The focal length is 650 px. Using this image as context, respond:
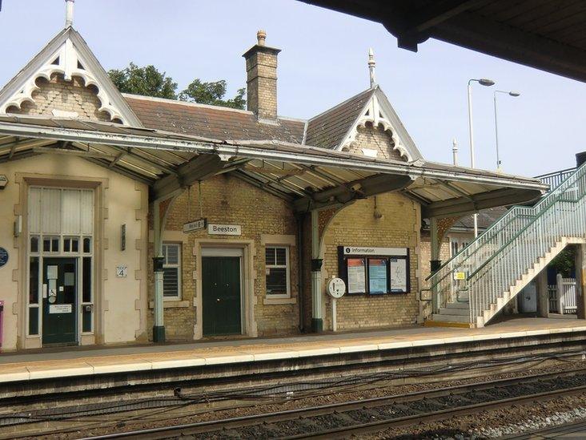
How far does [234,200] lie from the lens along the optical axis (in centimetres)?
1510

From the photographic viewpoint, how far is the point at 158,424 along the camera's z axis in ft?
28.9

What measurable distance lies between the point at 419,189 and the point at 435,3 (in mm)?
14082

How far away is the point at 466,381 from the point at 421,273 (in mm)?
5768

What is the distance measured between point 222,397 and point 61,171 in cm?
604

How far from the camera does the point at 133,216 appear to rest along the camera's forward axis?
1372cm

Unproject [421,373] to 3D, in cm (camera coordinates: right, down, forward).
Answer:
(237, 282, 1190)

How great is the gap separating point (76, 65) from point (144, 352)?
6.71 meters

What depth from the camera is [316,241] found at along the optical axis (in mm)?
15651

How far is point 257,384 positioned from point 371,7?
27.2 feet

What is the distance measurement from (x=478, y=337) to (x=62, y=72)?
406 inches

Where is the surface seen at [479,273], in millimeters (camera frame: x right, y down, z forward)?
(4546, 1310, 15723)

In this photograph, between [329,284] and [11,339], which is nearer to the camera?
[11,339]

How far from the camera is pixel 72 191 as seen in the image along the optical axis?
13.3 meters

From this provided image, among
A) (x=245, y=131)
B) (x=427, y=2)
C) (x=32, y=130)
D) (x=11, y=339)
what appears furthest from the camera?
(x=245, y=131)

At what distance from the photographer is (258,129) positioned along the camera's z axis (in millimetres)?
18012

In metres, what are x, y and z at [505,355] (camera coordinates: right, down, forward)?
(4.44, 2.82, 13.44)

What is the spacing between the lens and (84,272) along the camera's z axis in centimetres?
1332

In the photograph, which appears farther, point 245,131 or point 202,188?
point 245,131

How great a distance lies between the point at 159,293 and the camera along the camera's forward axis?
1373 centimetres

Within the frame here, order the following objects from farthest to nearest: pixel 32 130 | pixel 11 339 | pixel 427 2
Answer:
1. pixel 11 339
2. pixel 32 130
3. pixel 427 2

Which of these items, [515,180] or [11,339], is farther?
[515,180]

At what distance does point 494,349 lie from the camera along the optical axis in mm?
13228
